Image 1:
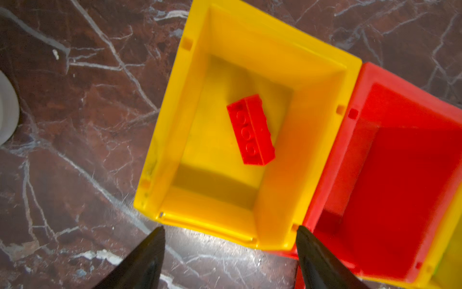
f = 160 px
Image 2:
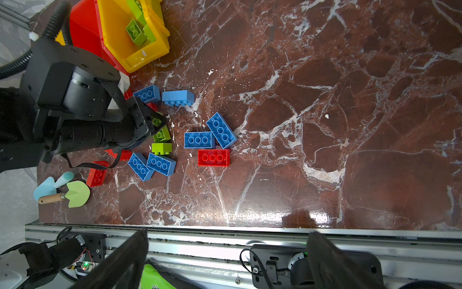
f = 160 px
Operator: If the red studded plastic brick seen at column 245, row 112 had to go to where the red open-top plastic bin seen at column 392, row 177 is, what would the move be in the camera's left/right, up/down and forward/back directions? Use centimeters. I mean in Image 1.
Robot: right by 16 / down by 6 / forward by 2
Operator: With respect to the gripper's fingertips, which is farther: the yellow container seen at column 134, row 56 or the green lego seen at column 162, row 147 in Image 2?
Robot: yellow container
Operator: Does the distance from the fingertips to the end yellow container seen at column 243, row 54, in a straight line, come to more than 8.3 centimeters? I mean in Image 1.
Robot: Yes
